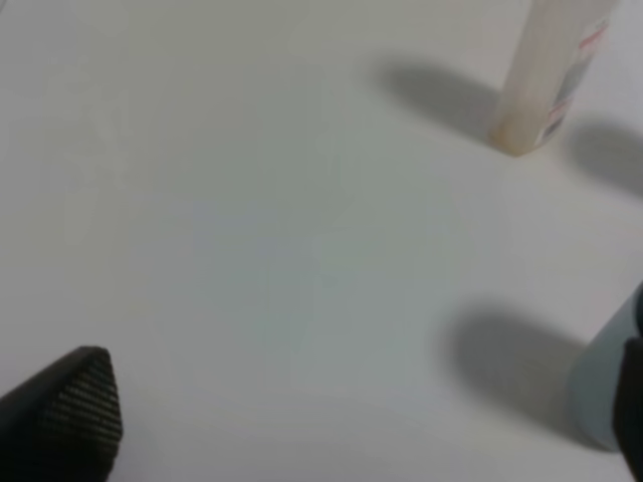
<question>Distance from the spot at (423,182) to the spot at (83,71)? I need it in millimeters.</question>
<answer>274 mm.</answer>
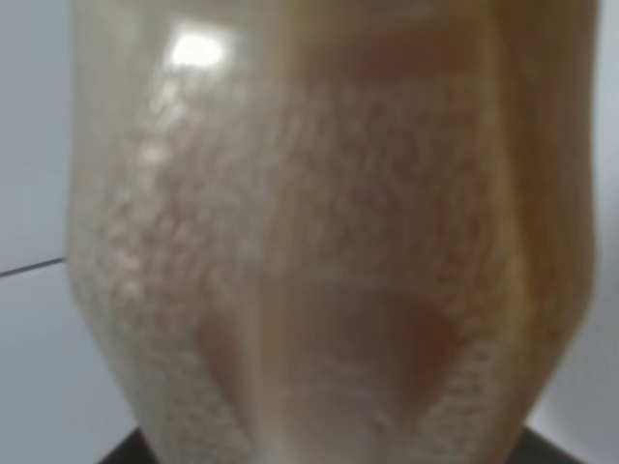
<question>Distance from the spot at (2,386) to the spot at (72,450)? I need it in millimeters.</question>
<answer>61 mm.</answer>
